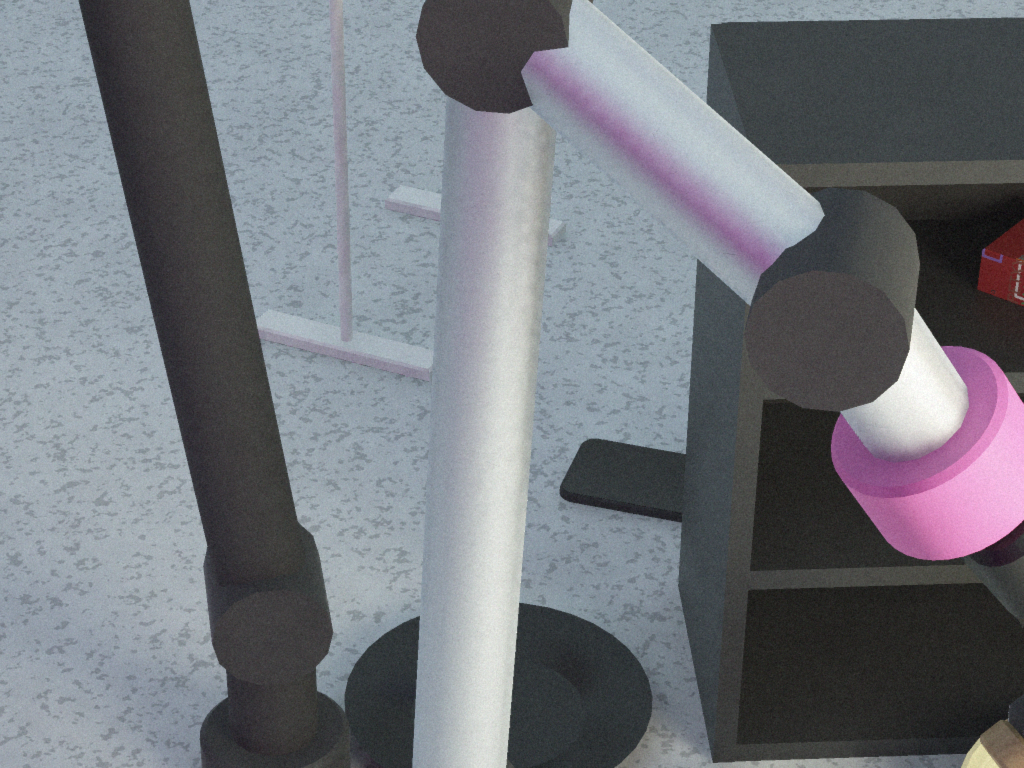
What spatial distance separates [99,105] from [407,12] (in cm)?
36.1

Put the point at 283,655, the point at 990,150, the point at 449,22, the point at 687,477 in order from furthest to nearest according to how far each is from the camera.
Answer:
1. the point at 687,477
2. the point at 283,655
3. the point at 990,150
4. the point at 449,22

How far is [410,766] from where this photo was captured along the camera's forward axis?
146.8 centimetres

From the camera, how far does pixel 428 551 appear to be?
1.05m

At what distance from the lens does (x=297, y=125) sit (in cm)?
223.9

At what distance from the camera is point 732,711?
1.47 metres

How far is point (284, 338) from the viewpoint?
6.240 ft

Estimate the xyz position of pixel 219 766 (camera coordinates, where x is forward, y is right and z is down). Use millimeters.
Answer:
(1439, -176, 230)

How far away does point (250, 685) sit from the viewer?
141.6 cm

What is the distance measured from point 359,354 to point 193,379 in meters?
0.58

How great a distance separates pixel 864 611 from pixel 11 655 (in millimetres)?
567

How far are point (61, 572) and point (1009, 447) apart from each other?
2.991ft

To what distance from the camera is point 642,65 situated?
0.89m

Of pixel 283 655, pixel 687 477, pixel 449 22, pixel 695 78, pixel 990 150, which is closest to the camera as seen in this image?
pixel 449 22

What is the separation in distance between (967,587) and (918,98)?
421 mm

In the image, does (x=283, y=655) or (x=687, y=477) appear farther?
(x=687, y=477)

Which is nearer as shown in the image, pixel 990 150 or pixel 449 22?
pixel 449 22

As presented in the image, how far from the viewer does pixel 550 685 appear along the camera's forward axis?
60.99 inches

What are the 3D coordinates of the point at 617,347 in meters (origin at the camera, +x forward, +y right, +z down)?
(1.910, 0.084, -0.029)

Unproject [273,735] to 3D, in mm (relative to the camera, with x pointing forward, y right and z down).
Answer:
(1435, -143, 211)

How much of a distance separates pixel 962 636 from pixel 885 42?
415 millimetres

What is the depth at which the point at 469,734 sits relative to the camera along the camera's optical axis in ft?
3.58
